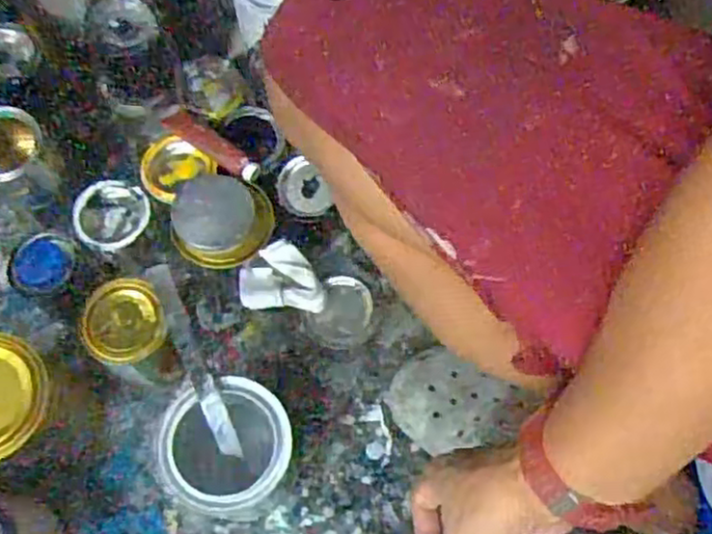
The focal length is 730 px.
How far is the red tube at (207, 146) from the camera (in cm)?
70.7
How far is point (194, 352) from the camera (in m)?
0.557
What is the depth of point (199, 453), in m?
0.582
